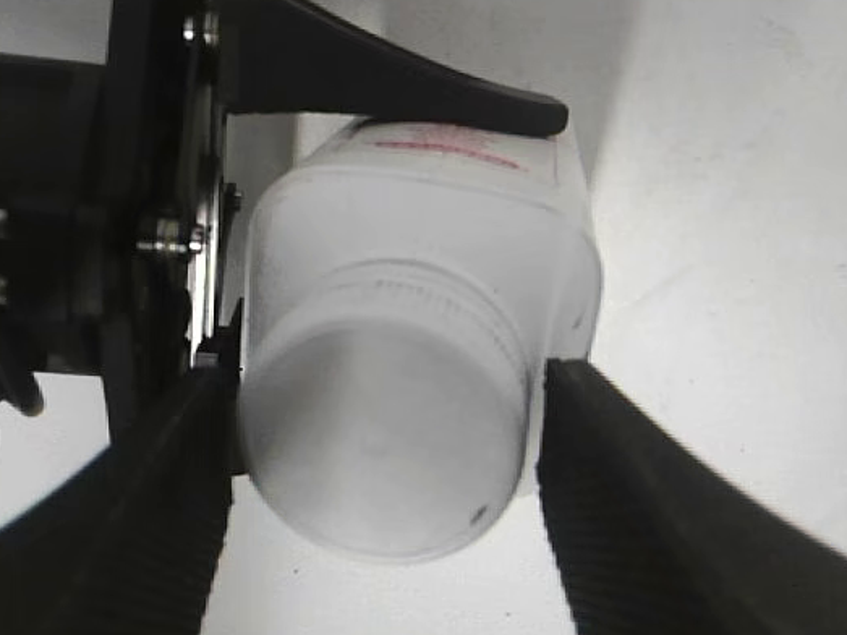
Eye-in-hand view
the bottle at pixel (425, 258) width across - 5.8 cm
